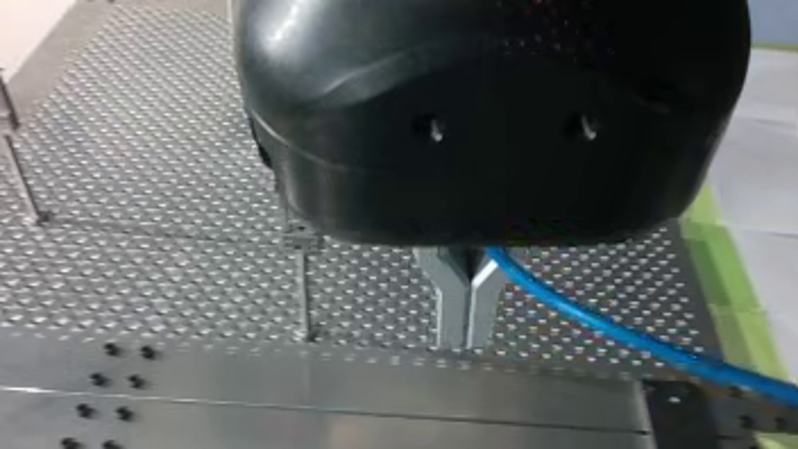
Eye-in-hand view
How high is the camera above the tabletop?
47.4 centimetres
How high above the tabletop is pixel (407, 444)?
0.0 centimetres
